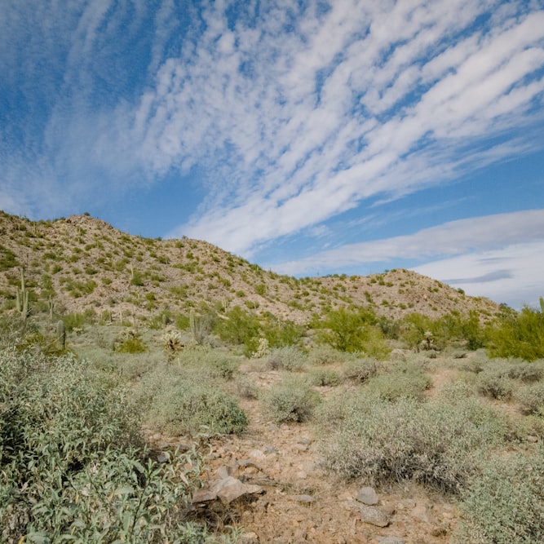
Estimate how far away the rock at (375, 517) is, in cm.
414.8
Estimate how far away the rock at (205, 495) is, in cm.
432.8
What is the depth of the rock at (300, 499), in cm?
452.7
